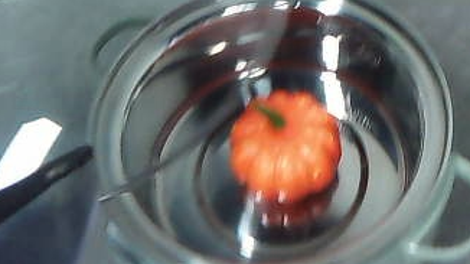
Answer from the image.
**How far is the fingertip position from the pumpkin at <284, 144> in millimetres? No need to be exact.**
314

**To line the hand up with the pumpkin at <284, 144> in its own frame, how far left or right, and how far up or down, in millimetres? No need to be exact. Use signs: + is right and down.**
-28, 156

